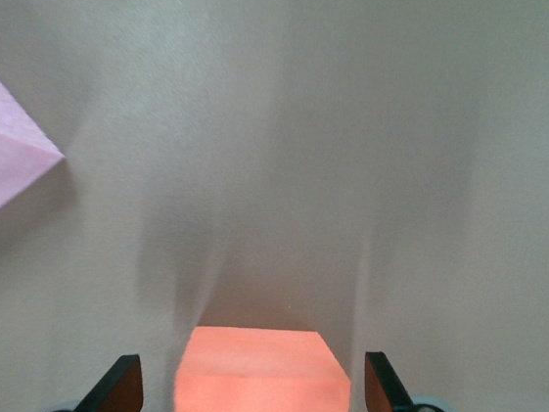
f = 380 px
- how far the orange block located at (x=261, y=391) from gripper fingers
[cm]
= 3.9
